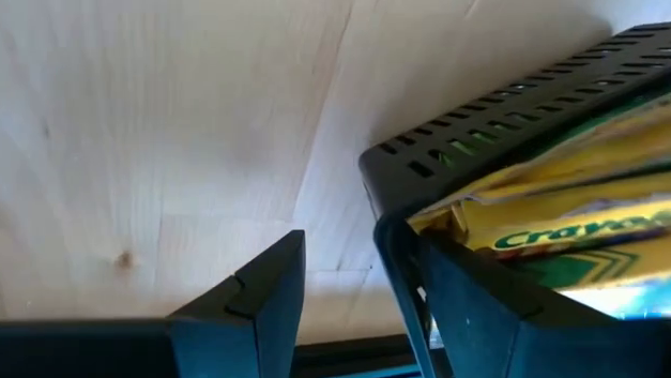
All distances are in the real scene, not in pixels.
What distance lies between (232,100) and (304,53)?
27 mm

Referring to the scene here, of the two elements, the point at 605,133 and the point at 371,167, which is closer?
the point at 605,133

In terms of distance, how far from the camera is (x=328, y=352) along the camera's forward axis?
0.19 meters

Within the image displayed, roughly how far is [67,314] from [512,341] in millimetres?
149

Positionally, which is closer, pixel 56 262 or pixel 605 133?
pixel 605 133

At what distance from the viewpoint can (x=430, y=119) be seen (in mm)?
138

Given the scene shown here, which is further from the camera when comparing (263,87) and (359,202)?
(359,202)

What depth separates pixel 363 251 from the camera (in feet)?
0.54

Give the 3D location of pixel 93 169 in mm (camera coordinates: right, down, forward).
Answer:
(-74, -6, 106)

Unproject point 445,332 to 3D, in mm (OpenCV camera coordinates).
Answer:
(28, 37, 89)

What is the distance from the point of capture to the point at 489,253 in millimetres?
91

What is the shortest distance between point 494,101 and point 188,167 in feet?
0.37

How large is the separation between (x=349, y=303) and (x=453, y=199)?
113mm

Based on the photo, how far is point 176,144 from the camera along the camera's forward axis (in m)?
0.11

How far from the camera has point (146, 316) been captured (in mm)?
143

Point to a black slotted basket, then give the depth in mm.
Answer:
(497,129), 103 mm

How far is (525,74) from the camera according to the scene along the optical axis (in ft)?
0.46

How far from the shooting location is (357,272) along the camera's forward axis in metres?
0.17
